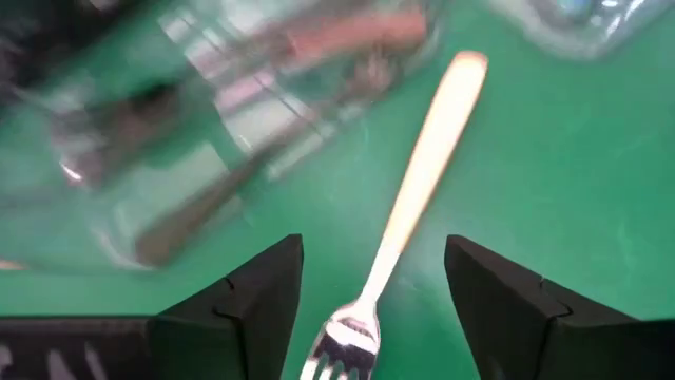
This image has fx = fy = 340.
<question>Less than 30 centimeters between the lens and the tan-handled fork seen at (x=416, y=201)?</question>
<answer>yes</answer>
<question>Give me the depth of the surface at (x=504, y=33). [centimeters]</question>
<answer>19.5 centimeters</answer>
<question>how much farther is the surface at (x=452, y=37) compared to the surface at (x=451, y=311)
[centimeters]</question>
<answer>4.9 centimeters</answer>
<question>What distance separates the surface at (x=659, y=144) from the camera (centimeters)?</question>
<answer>16.2 centimeters</answer>
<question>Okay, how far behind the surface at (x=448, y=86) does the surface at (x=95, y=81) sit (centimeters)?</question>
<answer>5.2 centimeters</answer>
